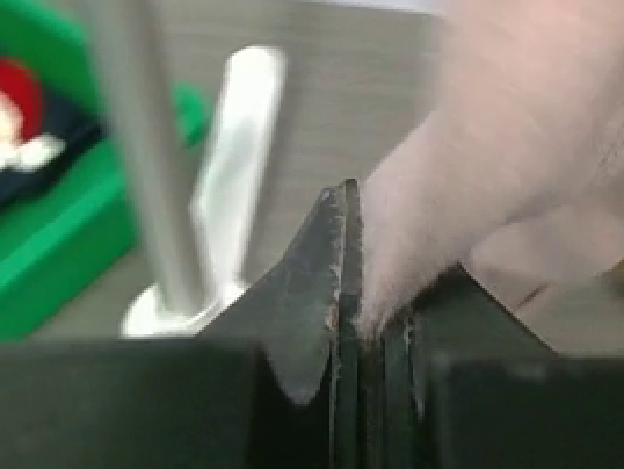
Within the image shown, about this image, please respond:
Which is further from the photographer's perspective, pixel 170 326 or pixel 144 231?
pixel 170 326

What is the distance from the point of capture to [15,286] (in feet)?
1.321

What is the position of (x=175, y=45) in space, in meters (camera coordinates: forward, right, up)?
(0.575, -0.086, 0.120)

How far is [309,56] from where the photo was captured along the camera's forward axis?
56.1 centimetres

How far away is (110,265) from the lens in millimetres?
467

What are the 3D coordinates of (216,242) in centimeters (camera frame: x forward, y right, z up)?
(45.1, -4.5, -0.3)

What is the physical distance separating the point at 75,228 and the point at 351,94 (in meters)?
0.195

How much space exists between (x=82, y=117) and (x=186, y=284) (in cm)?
17.3

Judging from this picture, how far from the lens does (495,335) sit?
8.8 cm

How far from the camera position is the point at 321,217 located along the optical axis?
0.130 m

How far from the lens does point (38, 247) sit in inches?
16.01

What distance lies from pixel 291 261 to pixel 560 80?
43 millimetres

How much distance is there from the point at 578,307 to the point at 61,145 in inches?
11.04

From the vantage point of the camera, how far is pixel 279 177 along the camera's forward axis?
503 millimetres

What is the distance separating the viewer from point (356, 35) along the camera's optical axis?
22.50 inches

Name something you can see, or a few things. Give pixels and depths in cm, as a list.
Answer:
- striped sock [581, 68]: 11.7 cm
